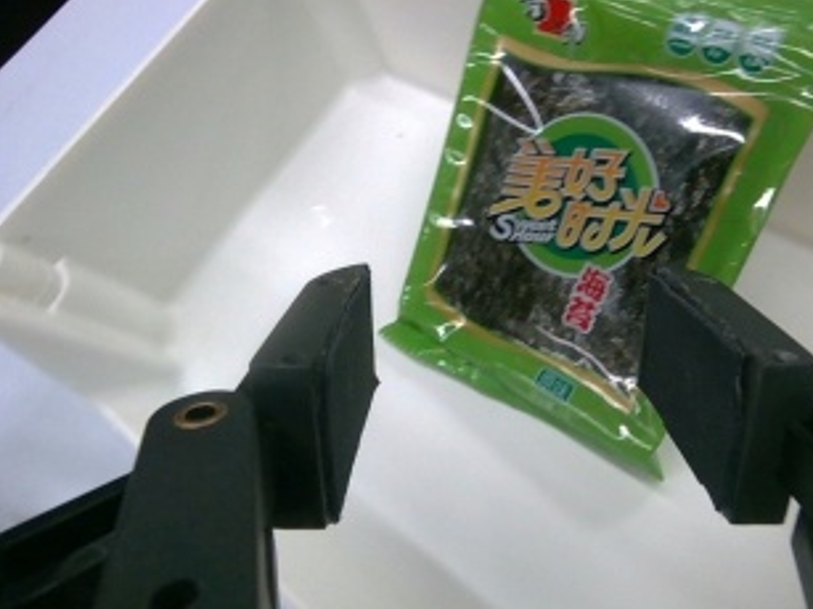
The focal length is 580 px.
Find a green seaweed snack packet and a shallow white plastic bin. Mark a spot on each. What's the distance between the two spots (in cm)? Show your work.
Green seaweed snack packet: at (650, 83), depth ~ 16.4 cm
Shallow white plastic bin: at (221, 101), depth ~ 24.2 cm
Difference across the image ~ 15.9 cm
Depth difference = 24.2 - 16.4 = 7.8 cm
Total distance = sqrt(difference across the image**2 + depth difference**2) = sqrt(15.9**2 + 7.8**2) = 17.7 cm
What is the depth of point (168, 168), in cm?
23.6
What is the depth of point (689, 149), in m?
0.16
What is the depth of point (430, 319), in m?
0.22
